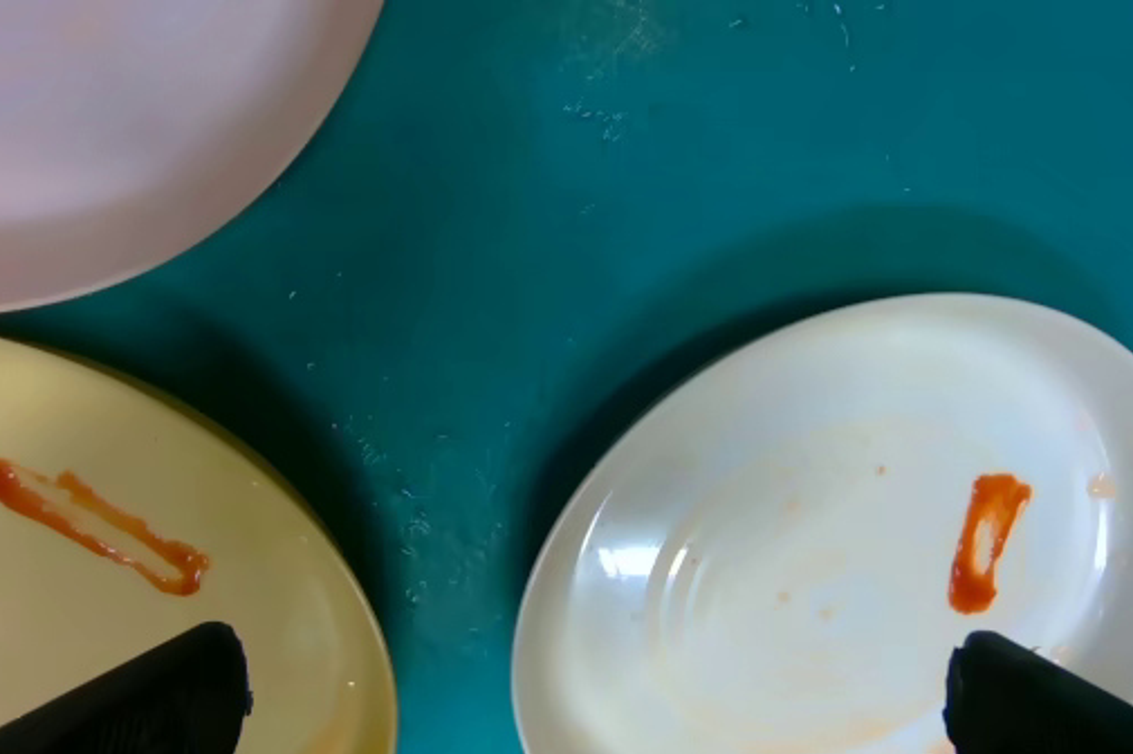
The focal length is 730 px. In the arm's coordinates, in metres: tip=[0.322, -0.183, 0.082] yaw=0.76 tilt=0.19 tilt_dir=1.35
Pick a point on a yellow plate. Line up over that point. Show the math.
Yellow plate: pixel (14, 615)
Spot straight below the gripper: (538, 423)
Error right in the picture: about -0.126 m
Error up in the picture: about -0.042 m
Picture right, in the arm's axes = (cos(yaw), sin(yaw)) = (cos(0.76), sin(0.76)) = (0.725, 0.689)
Picture up, in the arm's axes = (-sin(yaw), cos(yaw)) = (-0.689, 0.725)
Move = error right * picture right + error up * picture up = -0.126 * (0.725, 0.689) + (-0.042) * (-0.689, 0.725) = (-0.062, -0.117) m
New position = tip + move = (0.322, -0.183) + (-0.062, -0.117) = (0.260, -0.300) m
Distance to move = sqrt((-0.062)^2 + (-0.117)^2) = 0.132 m
Lined up already (within 0.02 m)? 0.132 >= 0.02, so no
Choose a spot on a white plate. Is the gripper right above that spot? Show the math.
White plate: pixel (741, 631)
Spot straight below the gripper: (538, 423)
Error right in the picture: about 0.055 m
Error up in the picture: about -0.063 m
Picture right, in the arm's axes = (cos(yaw), sin(yaw)) = (cos(0.76), sin(0.76)) = (0.725, 0.689)
Picture up, in the arm's axes = (-sin(yaw), cos(yaw)) = (-0.689, 0.725)
Move = error right * picture right + error up * picture up = 0.055 * (0.725, 0.689) + (-0.063) * (-0.689, 0.725) = (0.083, -0.008) m
New position = tip + move = (0.322, -0.183) + (0.083, -0.008) = (0.405, -0.191) m
Distance to move = sqrt(0.083^2 + (-0.008)^2) = 0.083 m
Lined up (within 0.02 m)? 0.083 >= 0.02, so no
